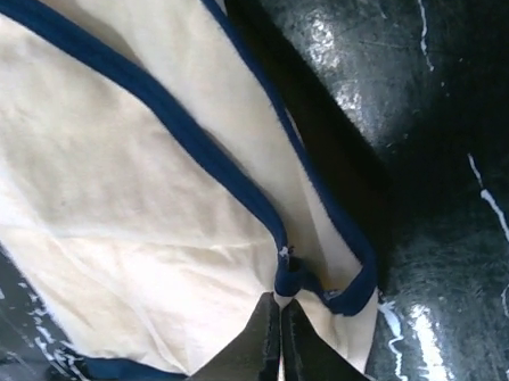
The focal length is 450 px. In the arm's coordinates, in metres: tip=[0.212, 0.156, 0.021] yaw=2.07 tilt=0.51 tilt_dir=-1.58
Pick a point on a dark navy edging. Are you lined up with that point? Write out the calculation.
Dark navy edging: pixel (349, 300)
Where the gripper would land: (297, 285)
Gap right in the picture ~ 0.022 m
Gap up in the picture ~ 0.012 m, ignoring height (the point only appears below the landing spot because of the viewpoint)
Picture right, in the arm's axes = (cos(yaw), sin(yaw)) = (cos(2.07), sin(2.07)) = (-0.479, 0.878)
Picture up, in the arm's axes = (-sin(yaw), cos(yaw)) = (-0.878, -0.479)
Move = gap right * picture right + gap up * picture up = 0.022 * (-0.479, 0.878) + 0.012 * (-0.878, -0.479) = (-0.021, 0.014) m
Target = tip + move = (0.212, 0.156) + (-0.021, 0.014) = (0.191, 0.170) m
Distance to move = sqrt((-0.021)**2 + 0.014**2) = 0.025 m
Lined up (within 0.02 m)? 0.025 >= 0.02, so no
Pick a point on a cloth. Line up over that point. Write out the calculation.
Cloth: pixel (131, 152)
Where the gripper would land: (297, 285)
Gap right in the picture ~ -0.051 m
Gap up in the picture ~ 0.046 m
Picture right, in the arm's axes = (cos(yaw), sin(yaw)) = (cos(2.07), sin(2.07)) = (-0.479, 0.878)
Picture up, in the arm's axes = (-sin(yaw), cos(yaw)) = (-0.878, -0.479)
Move = gap right * picture right + gap up * picture up = -0.051 * (-0.479, 0.878) + 0.046 * (-0.878, -0.479) = (-0.016, -0.067) m
Target = tip + move = (0.212, 0.156) + (-0.016, -0.067) = (0.196, 0.089) m
Distance to move = sqrt((-0.016)**2 + (-0.067)**2) = 0.069 m
Lined up to begin with (within 0.02 m)? 0.069 >= 0.02, so no
